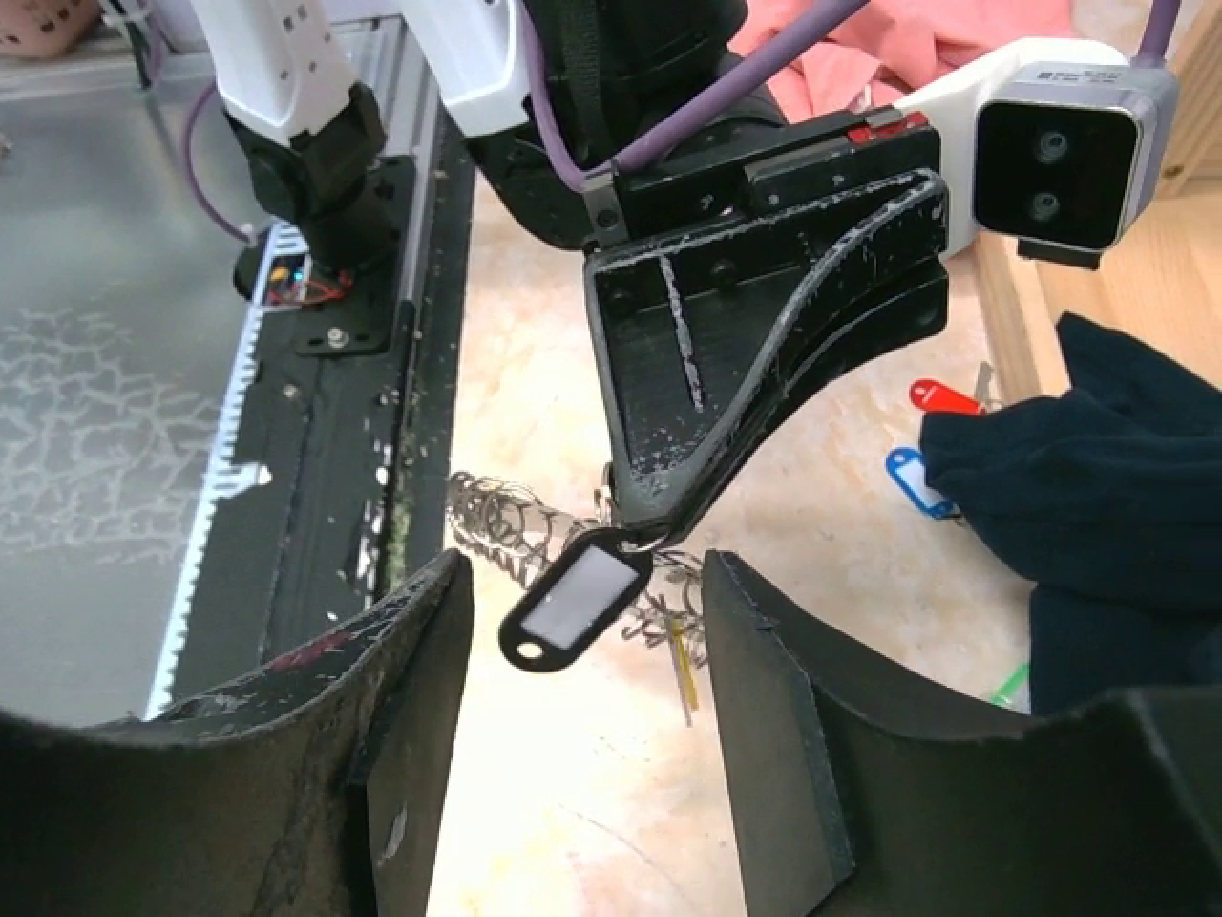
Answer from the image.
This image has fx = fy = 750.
The longest side of the black tag at pixel [596, 577] is approximately 4.1 cm.
From the image, the width of the black tag at pixel [596, 577] is estimated at 2.0 cm.
As for the red tag at pixel [930, 396] and the black tag at pixel [596, 577], the farther away is the red tag.
The estimated distance from the blue tag at pixel [905, 467] to the black tag at pixel [596, 577] is 32.7 cm.
